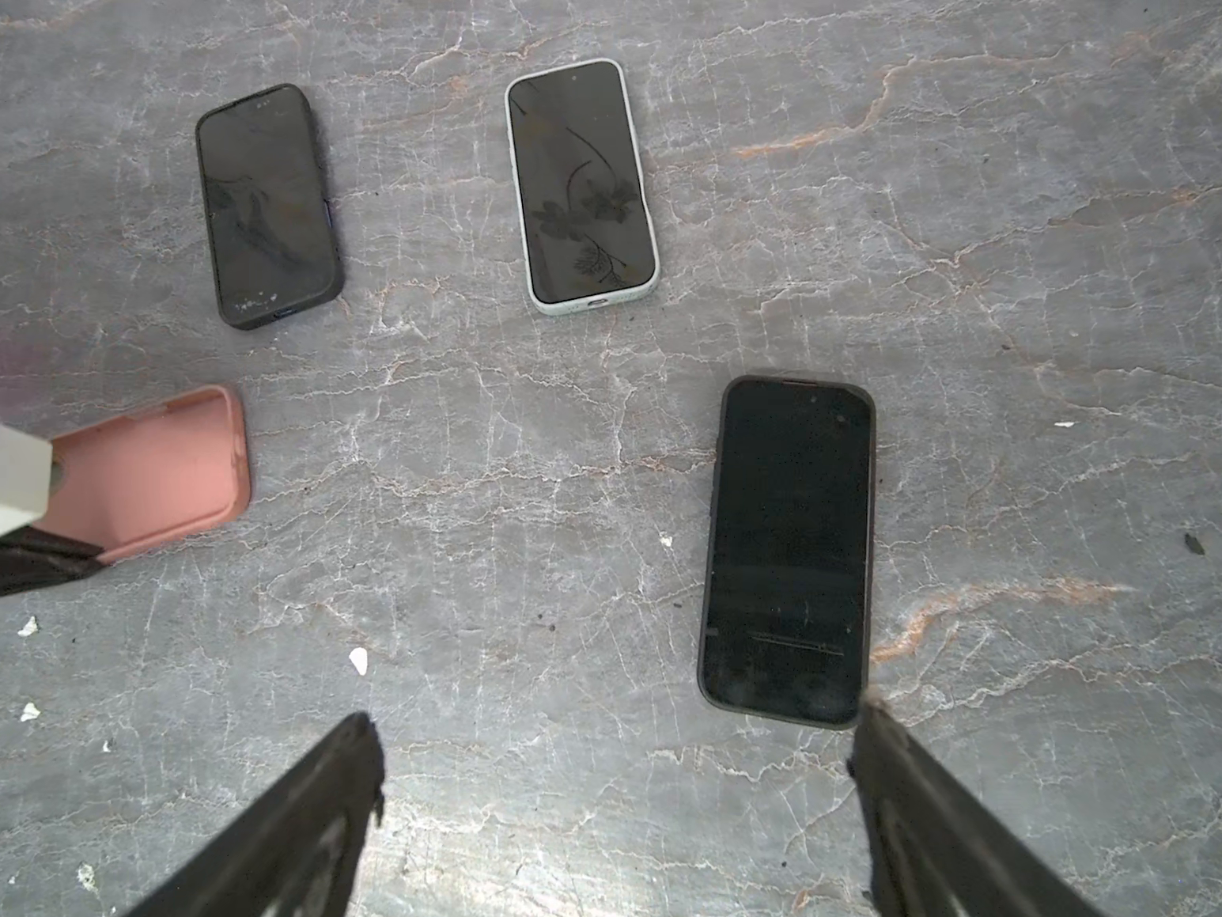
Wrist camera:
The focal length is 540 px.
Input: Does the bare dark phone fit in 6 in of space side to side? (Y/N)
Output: Y
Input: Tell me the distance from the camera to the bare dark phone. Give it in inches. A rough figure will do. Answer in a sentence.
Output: Relative to the camera, the bare dark phone sits at a depth of 10 in.
